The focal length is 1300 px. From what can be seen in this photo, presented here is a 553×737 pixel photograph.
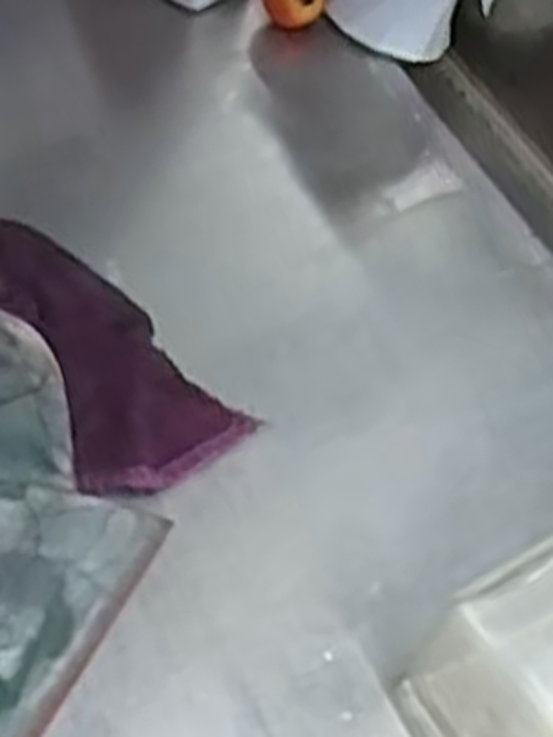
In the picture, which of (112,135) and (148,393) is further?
(112,135)

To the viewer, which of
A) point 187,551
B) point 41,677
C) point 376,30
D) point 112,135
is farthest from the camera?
point 376,30

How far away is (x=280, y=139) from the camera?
509 millimetres

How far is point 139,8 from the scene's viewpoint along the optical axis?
556mm

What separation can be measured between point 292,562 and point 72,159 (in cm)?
18.0

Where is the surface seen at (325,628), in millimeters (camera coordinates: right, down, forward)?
(13, 73, 393)

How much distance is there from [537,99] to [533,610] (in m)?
0.274

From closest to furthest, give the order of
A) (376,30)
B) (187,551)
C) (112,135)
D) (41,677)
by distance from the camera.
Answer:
(41,677) < (187,551) < (112,135) < (376,30)

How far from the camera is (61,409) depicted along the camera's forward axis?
395 mm

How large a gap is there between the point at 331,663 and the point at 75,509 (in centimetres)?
8.4

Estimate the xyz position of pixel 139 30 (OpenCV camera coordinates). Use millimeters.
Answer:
(-58, -144, 543)

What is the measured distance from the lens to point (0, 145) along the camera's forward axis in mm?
490

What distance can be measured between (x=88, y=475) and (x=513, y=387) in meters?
0.153

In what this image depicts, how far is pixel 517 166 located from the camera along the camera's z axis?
1.829 ft

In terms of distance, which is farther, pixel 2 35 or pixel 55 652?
pixel 2 35

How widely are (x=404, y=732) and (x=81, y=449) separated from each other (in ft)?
0.395

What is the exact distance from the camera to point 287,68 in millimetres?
540

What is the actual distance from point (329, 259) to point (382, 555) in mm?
115

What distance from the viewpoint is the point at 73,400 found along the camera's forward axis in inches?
15.89

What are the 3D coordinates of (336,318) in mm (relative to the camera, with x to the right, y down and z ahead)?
(21, -18, 462)

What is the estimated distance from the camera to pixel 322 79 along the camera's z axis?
1.755 feet

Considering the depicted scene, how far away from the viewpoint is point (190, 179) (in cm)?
48.7
